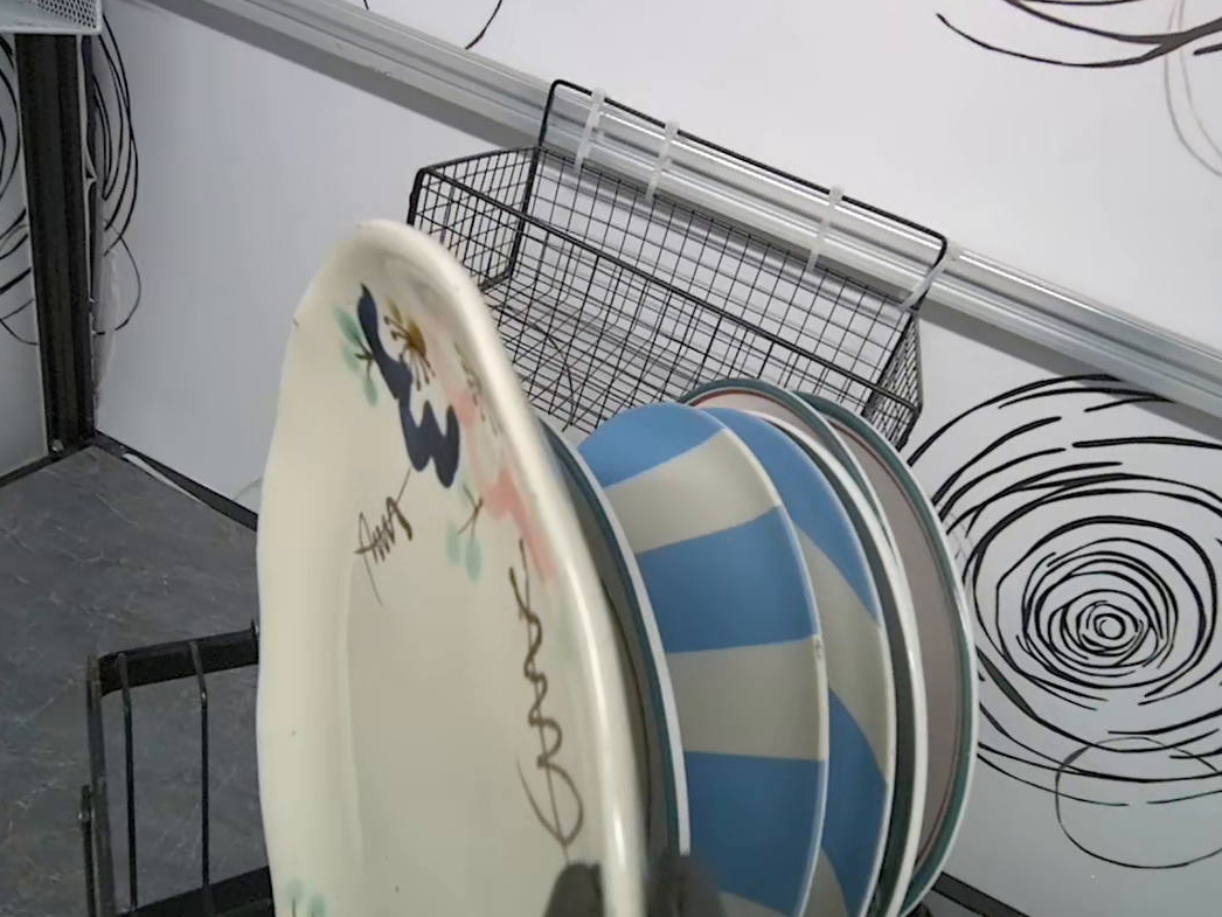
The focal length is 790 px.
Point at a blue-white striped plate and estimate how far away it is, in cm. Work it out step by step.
Position in the image: (694, 500)
Edge pixels: (662, 404), (804, 904)
Apparent span = sqrt((804 - 662)^2 + (904 - 404)^2) = 520 px
Physical span ≈ 14.7 cm
Depth = focal length * physical span / apparent span = 790 * 14.7 / 520 = 22.3 cm
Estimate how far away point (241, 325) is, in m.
0.705
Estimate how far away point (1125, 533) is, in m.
0.526
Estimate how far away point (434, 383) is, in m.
0.141
